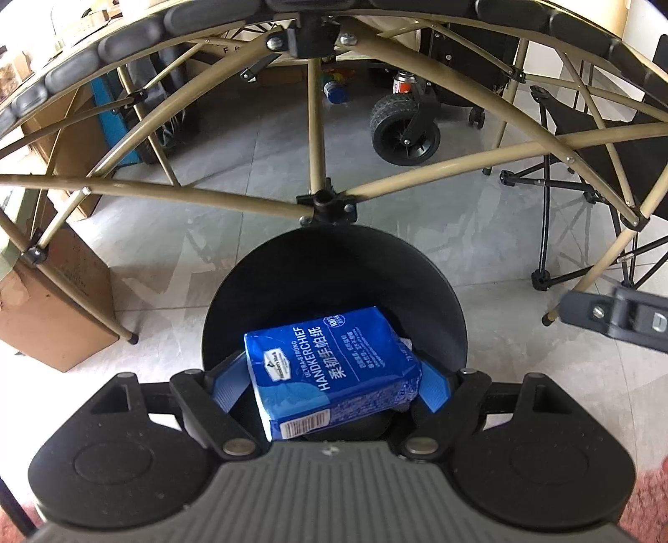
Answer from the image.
What depth does the camera see the surface at (104, 84) at, in mm?
Approx. 539mm
depth check: the black wheel seen at (405, 130) beyond the blue tissue pack seen at (330, 370)?
Yes
Looking at this photo, what's the depth of the black trash bin seen at (334, 267), in mm?
Approx. 337mm
Estimate the real-world distance between the black trash bin seen at (334, 267) and the black wheel seen at (405, 130). [mm]
Approx. 475mm
What's the distance between the blue tissue pack seen at (330, 370) and the surface at (92, 283), in mm?
Approx. 638mm
Ranking the surface at (447, 140) and the surface at (536, 336) by distance from the camera, which comes out farther?
The surface at (447, 140)
I want to know how far the surface at (251, 348) is from the camera. [mm]
Approx. 129mm
